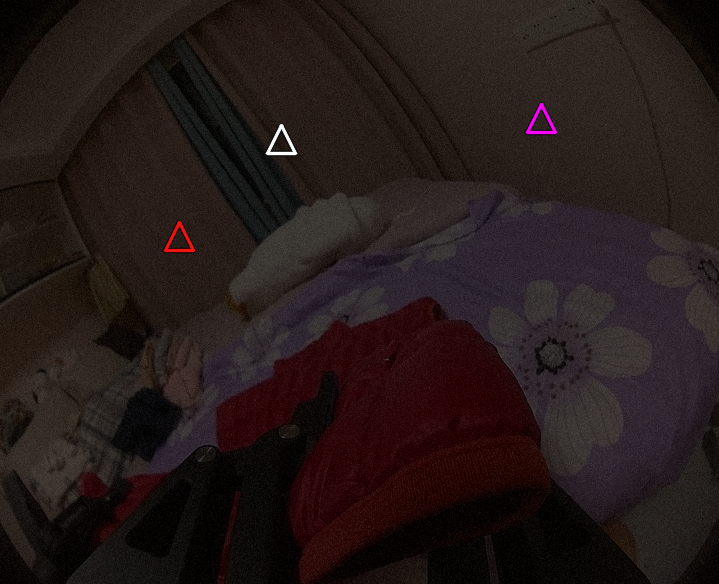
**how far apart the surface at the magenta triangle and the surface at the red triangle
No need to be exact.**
1.9 m

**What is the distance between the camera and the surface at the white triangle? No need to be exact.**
1.2 m

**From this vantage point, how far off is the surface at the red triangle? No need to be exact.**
1.4 m

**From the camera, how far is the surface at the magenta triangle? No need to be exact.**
0.6 m

